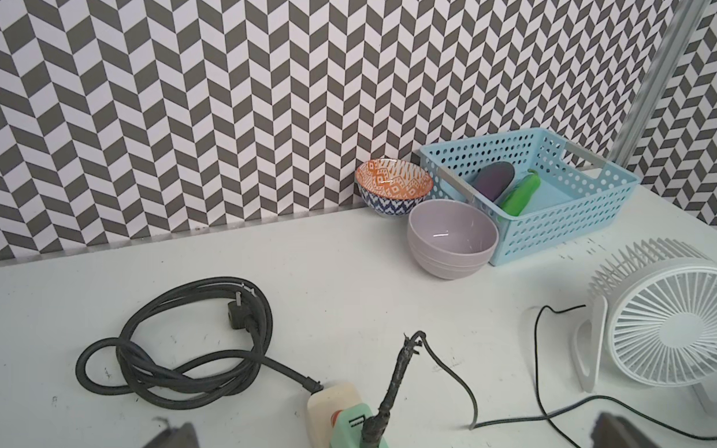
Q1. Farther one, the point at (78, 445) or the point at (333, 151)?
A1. the point at (333, 151)

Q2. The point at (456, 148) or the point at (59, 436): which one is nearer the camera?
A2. the point at (59, 436)

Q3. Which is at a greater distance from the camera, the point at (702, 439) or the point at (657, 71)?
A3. the point at (657, 71)

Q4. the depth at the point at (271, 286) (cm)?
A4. roughly 47.5 centimeters

